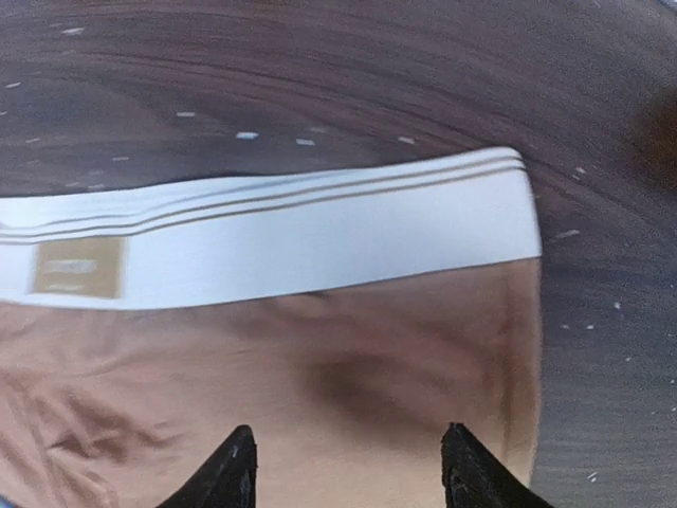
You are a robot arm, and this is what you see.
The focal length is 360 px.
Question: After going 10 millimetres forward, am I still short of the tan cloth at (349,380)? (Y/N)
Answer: Y

